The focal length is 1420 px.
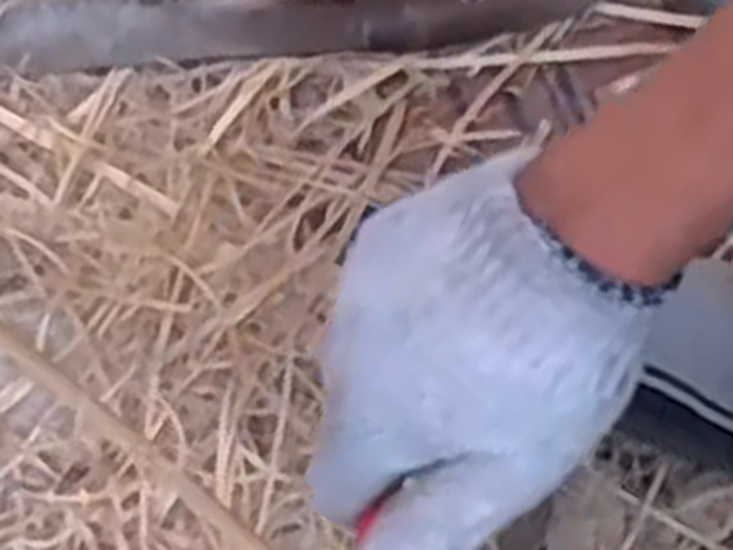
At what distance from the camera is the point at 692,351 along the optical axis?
615mm

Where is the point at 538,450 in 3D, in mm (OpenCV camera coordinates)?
(52, 52, 431)

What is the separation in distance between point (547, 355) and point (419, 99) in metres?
0.334

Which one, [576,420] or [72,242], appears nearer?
[576,420]

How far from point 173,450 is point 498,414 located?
0.318m

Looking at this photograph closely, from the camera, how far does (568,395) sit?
429 millimetres

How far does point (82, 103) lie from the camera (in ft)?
2.466

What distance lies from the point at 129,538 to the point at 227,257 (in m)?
0.146

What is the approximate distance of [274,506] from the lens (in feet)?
2.350

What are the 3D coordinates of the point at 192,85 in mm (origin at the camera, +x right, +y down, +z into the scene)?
(-92, -101, 752)

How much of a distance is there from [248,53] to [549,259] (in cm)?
35.7

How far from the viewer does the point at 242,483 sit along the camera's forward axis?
28.17 inches

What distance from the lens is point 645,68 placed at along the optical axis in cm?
72.4

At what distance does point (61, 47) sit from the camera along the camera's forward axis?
74.9 centimetres

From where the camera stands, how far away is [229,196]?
2.426 ft

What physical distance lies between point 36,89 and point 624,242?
0.428 m

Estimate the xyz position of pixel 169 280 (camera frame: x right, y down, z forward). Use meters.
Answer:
(-0.098, 0.002, 0.719)

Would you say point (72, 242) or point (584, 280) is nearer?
point (584, 280)

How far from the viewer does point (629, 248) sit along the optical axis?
41.3 cm

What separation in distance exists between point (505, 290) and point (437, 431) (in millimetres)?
48
